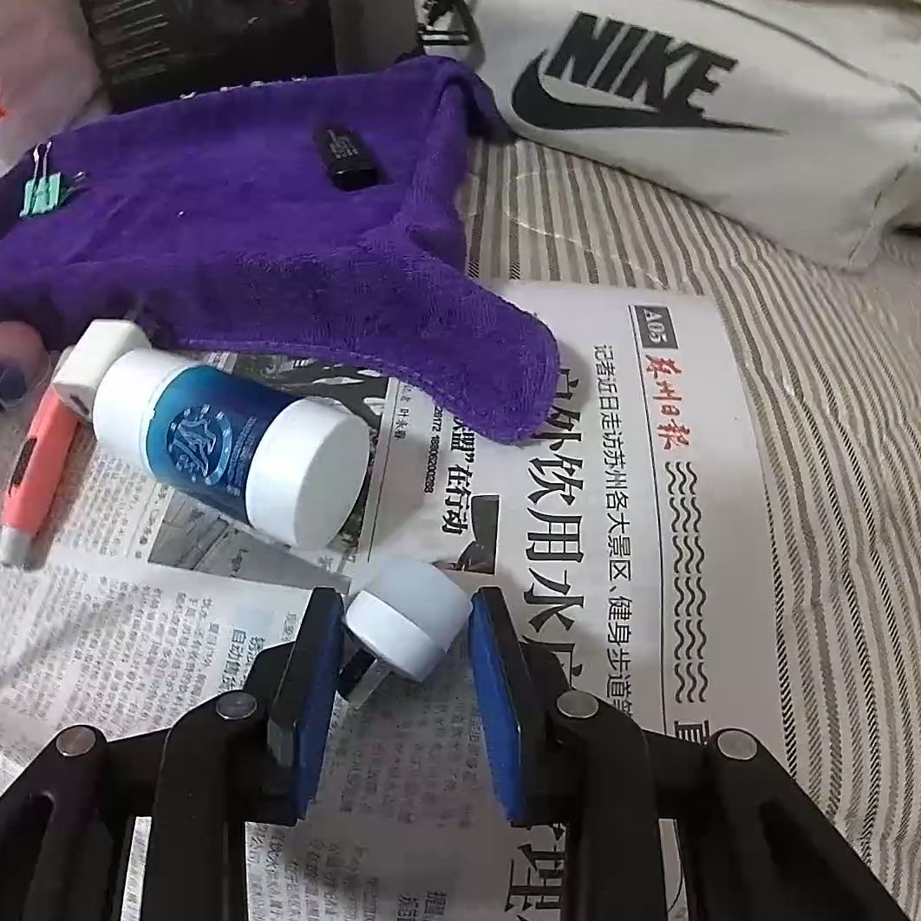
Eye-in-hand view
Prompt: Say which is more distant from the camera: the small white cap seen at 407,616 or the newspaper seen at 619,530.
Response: The newspaper

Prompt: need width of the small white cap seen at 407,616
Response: 0.022 m

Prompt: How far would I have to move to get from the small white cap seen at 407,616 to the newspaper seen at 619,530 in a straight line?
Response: 0.063 m

